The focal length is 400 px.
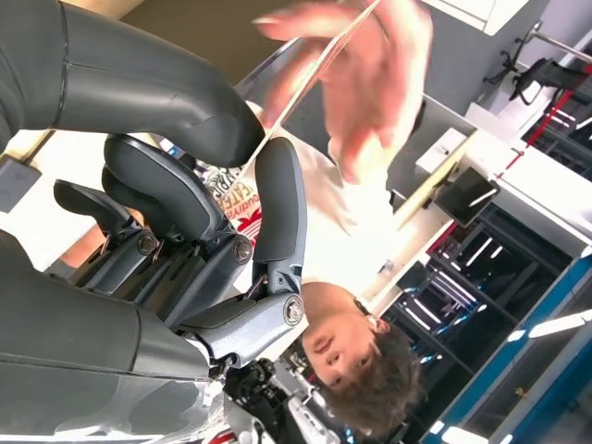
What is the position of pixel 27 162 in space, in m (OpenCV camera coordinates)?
(-0.318, -0.071, 0.445)

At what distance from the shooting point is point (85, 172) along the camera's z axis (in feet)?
1.70

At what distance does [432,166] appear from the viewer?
2.59m

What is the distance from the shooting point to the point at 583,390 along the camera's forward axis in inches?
132.72

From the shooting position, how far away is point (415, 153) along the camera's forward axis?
272.0 cm

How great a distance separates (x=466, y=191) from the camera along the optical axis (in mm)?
2793

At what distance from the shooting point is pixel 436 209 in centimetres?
285.9

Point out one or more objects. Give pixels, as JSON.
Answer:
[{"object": "card", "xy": [309, 80]}]

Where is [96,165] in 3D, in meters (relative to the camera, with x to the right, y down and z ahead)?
(-0.272, -0.078, 0.524)

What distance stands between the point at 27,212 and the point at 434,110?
279.0cm

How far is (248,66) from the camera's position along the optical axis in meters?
0.29

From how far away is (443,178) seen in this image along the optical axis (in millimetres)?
2786
